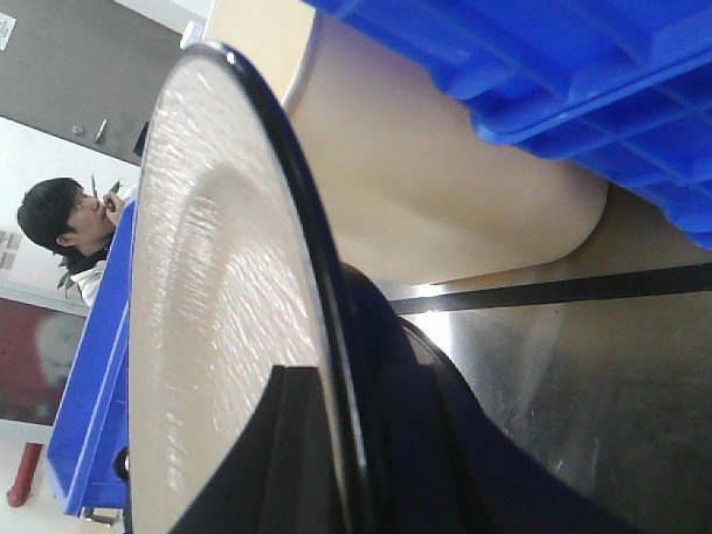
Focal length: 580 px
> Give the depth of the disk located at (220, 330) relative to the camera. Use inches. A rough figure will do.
Its depth is about 9 inches.
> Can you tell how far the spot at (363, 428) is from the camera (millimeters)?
The camera is 87 millimeters from the spot at (363, 428).
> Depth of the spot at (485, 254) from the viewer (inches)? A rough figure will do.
About 16 inches.
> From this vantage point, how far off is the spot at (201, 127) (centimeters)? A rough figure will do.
18 centimeters.
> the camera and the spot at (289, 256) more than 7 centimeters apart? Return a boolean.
true
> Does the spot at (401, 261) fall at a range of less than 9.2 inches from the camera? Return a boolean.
false
